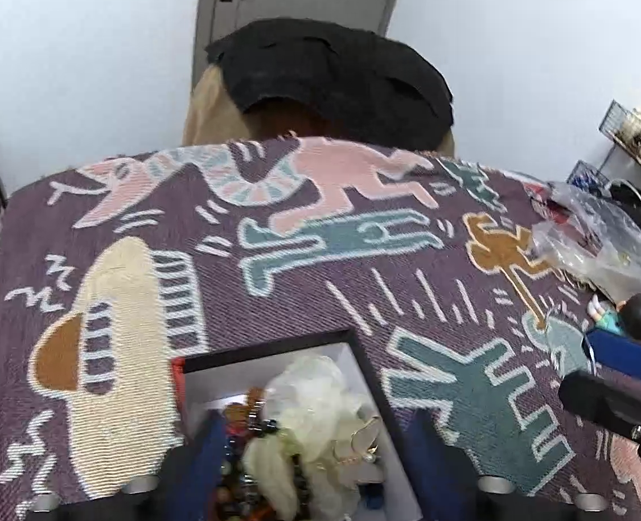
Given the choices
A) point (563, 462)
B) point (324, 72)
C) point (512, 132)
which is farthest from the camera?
point (512, 132)

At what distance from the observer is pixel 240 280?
27.9cm

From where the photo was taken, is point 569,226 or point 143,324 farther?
point 569,226

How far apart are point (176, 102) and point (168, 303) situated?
4.835ft

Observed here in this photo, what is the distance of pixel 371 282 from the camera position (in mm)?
309

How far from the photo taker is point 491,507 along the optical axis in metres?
0.059

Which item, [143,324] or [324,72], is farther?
[324,72]

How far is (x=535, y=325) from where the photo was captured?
321mm

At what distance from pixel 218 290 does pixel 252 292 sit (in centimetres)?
2.7

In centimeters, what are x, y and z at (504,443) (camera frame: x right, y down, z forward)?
(14.4, 13.5, 21.6)

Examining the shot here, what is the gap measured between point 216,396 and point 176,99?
1566 mm

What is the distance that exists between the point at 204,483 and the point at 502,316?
1.060ft

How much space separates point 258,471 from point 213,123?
0.530 metres

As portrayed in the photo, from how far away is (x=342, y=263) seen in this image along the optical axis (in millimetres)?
318

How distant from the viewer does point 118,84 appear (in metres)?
1.200

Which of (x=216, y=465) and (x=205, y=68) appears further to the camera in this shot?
(x=205, y=68)

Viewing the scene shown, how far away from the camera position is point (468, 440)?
21.4cm

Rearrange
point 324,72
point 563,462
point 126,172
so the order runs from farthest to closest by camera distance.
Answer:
1. point 324,72
2. point 126,172
3. point 563,462

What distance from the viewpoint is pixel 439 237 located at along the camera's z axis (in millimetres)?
384

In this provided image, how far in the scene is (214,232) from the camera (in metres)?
0.316

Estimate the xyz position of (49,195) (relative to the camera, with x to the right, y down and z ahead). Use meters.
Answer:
(-0.297, -0.089, 0.300)

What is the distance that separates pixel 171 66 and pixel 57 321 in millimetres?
1446

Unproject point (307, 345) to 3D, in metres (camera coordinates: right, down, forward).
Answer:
(-0.007, 0.046, 0.189)
